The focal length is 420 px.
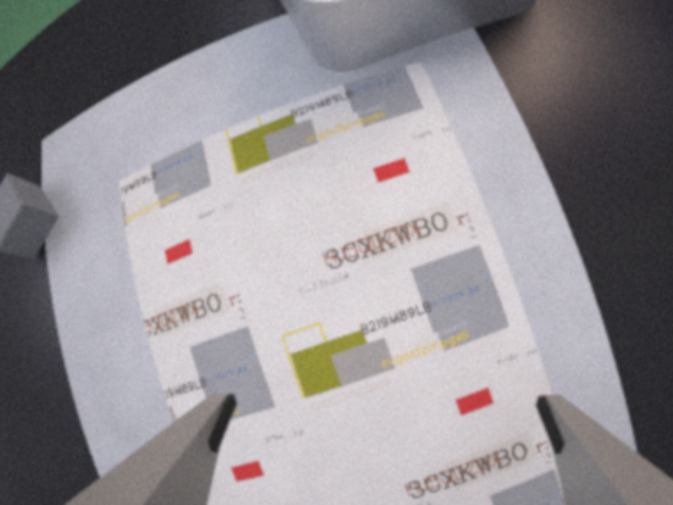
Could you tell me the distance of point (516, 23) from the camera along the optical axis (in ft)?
0.768

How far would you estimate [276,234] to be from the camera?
0.231m

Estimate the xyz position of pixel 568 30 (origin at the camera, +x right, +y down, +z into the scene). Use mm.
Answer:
(153, -157, 228)

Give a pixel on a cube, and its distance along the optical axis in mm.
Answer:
(20, 218), 227 mm

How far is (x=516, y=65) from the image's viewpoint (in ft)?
0.749

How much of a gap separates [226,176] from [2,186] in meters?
0.174

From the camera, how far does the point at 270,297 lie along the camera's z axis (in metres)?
0.225

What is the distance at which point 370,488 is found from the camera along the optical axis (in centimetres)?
19.9

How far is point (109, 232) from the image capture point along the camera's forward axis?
0.250 metres

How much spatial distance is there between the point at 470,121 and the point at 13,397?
382 mm

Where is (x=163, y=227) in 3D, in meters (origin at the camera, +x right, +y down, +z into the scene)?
(-0.107, -0.016, 0.243)

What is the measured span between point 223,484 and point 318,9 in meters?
0.262

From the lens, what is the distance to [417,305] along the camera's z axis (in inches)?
8.34

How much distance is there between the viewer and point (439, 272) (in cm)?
21.3

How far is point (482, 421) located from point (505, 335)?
47 millimetres
